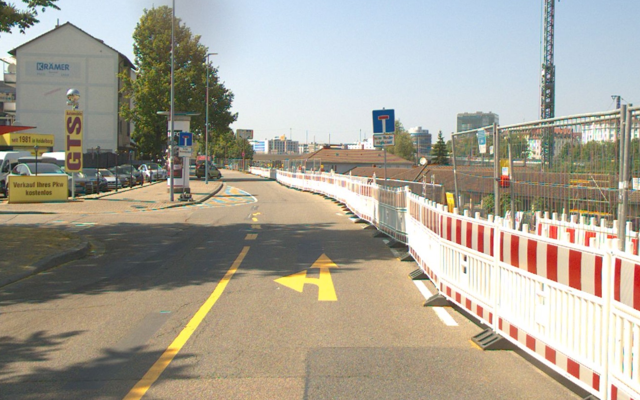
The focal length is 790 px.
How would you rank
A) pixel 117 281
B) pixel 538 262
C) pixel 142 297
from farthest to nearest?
pixel 117 281, pixel 142 297, pixel 538 262

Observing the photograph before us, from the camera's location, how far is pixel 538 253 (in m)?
6.19

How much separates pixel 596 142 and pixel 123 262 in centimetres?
942

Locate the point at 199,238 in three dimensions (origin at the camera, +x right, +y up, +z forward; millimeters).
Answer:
(-2701, -826, 17874)

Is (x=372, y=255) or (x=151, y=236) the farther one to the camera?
(x=151, y=236)

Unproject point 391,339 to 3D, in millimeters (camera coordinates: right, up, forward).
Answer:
(654, -1217, 7304)

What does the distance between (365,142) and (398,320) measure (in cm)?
1301

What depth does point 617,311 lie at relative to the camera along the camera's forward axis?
5001 mm

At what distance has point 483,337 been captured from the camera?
733 centimetres

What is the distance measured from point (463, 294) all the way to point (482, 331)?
2.42 ft

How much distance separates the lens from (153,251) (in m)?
15.7

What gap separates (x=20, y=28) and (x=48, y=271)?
7.70 metres

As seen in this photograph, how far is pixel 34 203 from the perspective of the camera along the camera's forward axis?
110 ft

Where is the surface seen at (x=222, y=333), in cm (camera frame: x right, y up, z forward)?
(-94, -123, 774)

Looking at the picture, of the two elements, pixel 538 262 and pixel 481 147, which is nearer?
pixel 538 262

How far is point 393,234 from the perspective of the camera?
16.2m

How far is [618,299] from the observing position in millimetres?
4979

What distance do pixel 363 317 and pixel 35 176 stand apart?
1111 inches

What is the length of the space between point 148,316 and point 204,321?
2.41 feet

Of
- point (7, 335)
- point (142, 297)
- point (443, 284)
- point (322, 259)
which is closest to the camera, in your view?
point (7, 335)

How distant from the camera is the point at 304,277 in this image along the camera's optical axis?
37.8 feet

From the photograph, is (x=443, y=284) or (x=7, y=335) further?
(x=443, y=284)

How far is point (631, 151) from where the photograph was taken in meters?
5.96
